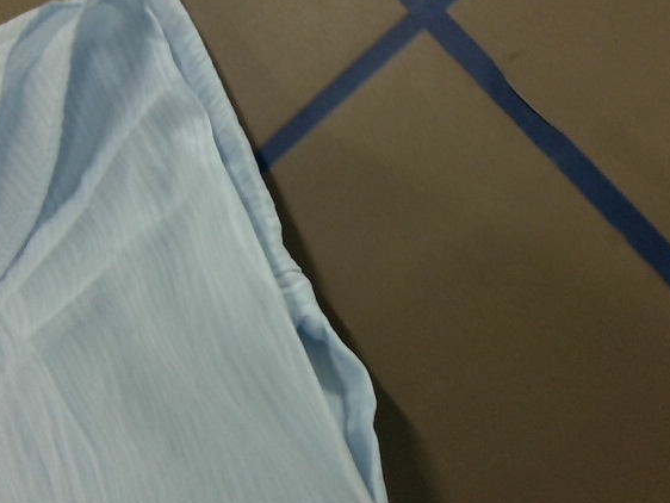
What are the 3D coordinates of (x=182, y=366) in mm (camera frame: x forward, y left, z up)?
(219, 60, -46)

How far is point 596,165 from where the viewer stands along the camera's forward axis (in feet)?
0.658

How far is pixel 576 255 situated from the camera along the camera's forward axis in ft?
0.660

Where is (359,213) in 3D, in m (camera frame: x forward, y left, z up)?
(0.224, -0.010, 0.015)

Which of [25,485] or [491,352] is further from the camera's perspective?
[25,485]

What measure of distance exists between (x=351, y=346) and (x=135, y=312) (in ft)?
0.291

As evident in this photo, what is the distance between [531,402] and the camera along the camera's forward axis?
0.203m

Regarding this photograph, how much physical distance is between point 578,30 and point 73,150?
21.0 centimetres

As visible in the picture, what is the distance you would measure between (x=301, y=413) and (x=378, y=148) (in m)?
0.107

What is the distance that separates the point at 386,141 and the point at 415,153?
0.042 feet

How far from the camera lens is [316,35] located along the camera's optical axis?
0.233 m

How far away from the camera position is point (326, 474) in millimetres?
195

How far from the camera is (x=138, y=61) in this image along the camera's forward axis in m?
0.239

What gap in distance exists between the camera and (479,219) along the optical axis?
21.1 centimetres

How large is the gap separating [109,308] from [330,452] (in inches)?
4.27

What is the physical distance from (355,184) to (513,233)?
6.4 centimetres

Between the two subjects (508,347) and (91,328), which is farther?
(91,328)

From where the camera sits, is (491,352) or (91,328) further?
(91,328)

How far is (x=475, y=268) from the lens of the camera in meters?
0.211

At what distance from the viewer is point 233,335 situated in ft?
0.699

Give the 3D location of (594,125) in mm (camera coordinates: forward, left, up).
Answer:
(201, -95, 46)
